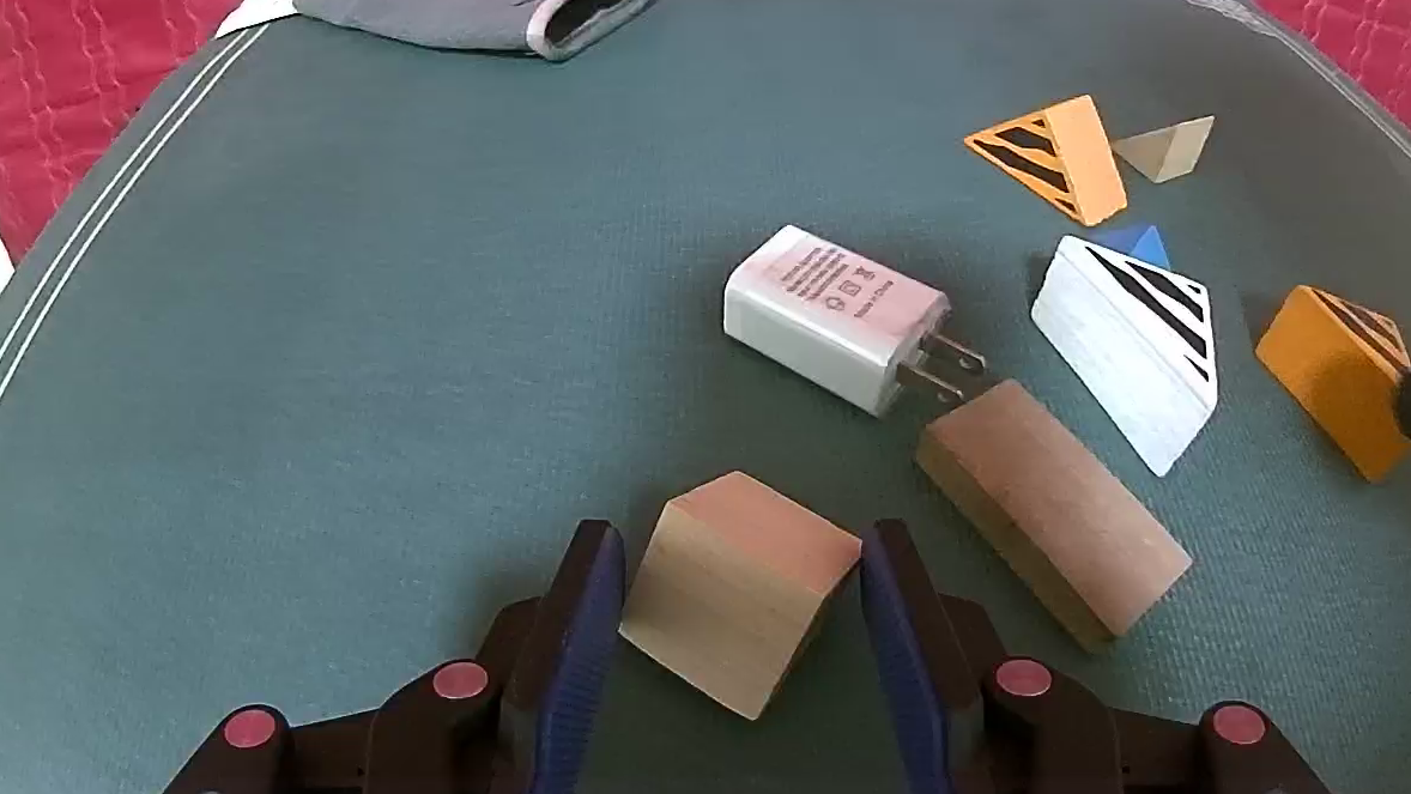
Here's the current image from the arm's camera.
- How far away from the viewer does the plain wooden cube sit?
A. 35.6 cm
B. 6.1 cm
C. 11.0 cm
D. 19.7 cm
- C. 11.0 cm
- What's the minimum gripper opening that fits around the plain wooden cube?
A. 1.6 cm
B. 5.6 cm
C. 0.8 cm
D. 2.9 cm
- D. 2.9 cm
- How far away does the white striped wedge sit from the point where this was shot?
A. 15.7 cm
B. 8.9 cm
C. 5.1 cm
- A. 15.7 cm
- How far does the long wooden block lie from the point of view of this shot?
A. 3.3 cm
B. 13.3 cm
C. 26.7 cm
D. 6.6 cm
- B. 13.3 cm
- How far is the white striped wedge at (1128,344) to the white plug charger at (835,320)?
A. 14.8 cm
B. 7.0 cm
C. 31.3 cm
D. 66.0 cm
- B. 7.0 cm
